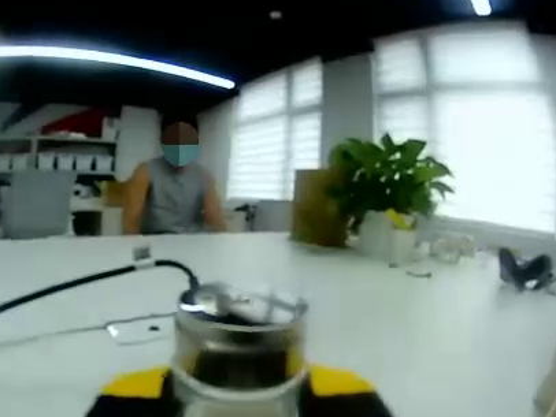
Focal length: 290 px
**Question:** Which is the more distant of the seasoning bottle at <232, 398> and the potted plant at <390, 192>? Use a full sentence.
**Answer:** Of the seasoning bottle at <232, 398> and the potted plant at <390, 192>, the one with the larger depth is the potted plant.

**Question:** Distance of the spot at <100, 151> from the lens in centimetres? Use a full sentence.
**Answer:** The distance from the camera to the spot at <100, 151> comes out to 411.6 cm.

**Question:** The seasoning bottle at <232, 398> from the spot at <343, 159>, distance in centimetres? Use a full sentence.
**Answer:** The seasoning bottle at <232, 398> and the spot at <343, 159> sit about 83.7 cm from each other.

